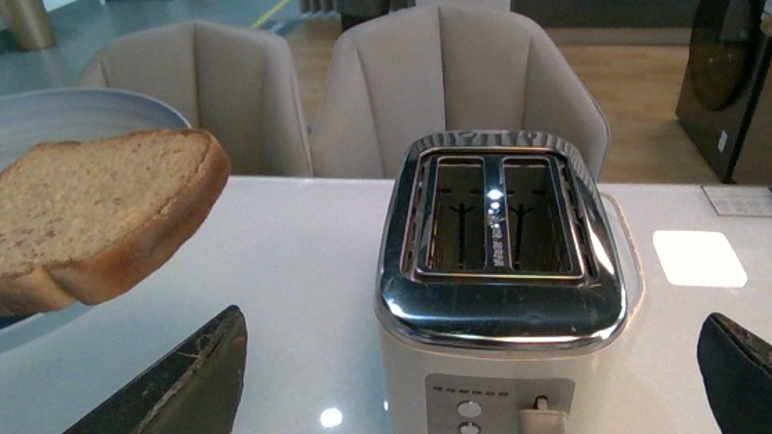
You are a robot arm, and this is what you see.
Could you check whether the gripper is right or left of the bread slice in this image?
Right
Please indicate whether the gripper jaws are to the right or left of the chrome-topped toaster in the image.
Left
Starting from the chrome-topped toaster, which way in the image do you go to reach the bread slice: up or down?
Up
